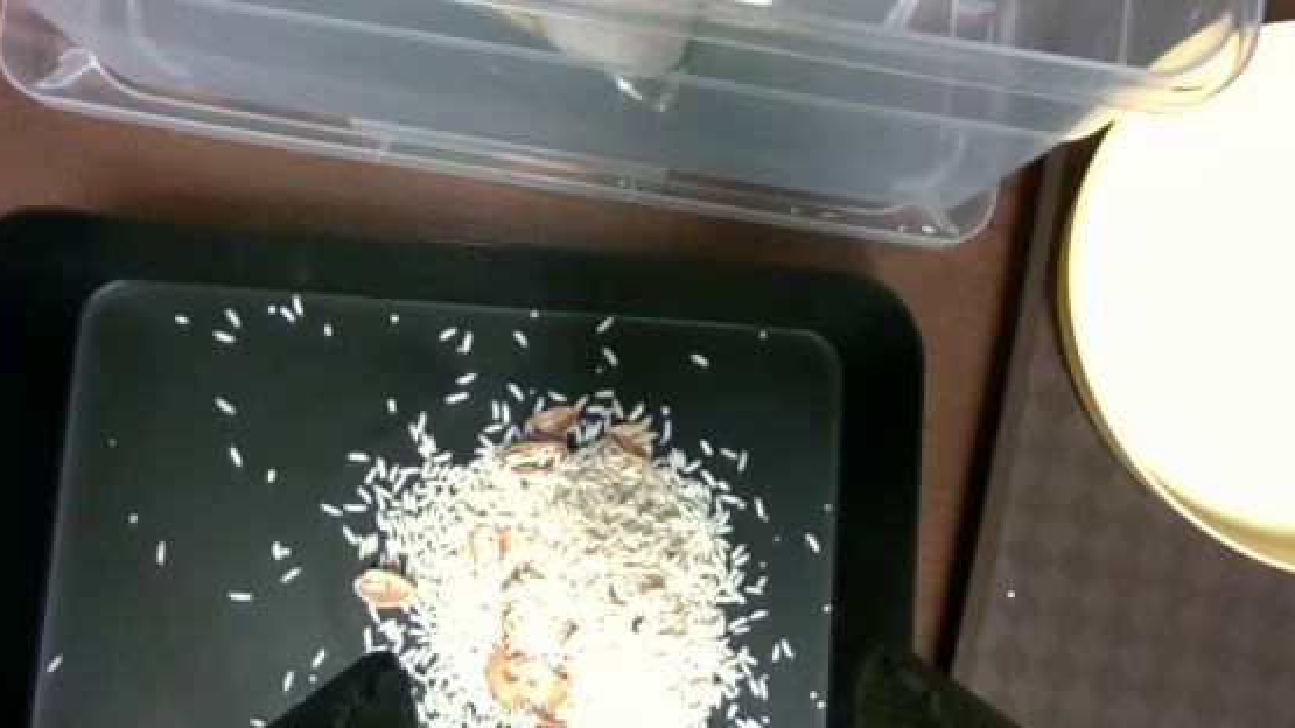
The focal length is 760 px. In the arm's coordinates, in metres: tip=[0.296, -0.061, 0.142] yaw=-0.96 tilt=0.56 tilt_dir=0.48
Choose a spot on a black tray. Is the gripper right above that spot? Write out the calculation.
Black tray: pixel (59, 358)
Going straight down, the gripper lands at: (585, 573)
Offset right in the image ~ -0.166 m
Offset up in the image ~ 0.065 m
Image right, in the arm's axes = (cos(yaw), sin(yaw)) = (cos(-0.96), sin(-0.96)) = (0.574, -0.819)
Image up, in the arm's axes = (-sin(yaw), cos(yaw)) = (0.819, 0.574)
Move = offset right * image right + offset up * image up = -0.166 * (0.574, -0.819) + 0.065 * (0.819, 0.574) = (-0.042, 0.173) m
Target = tip + move = (0.296, -0.061) + (-0.042, 0.173) = (0.254, 0.112) m
Length of the move = sqrt((-0.042)**2 + 0.173**2) = 0.178 m
Lined up (within 0.02 m)? 0.178 >= 0.02, so no
